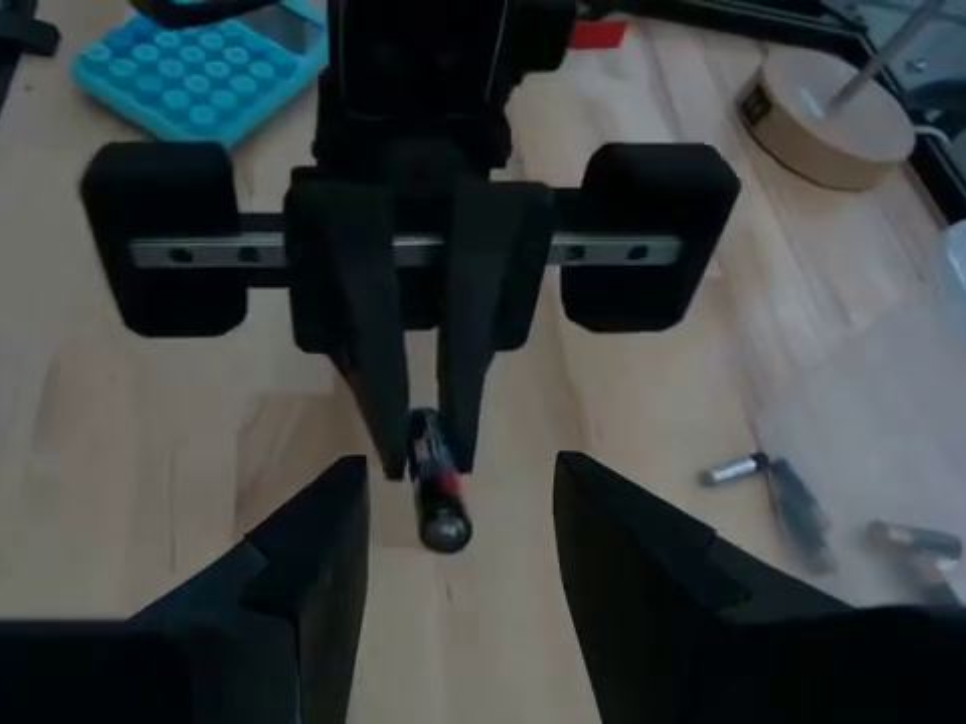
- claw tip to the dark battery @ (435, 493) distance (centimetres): 1.0
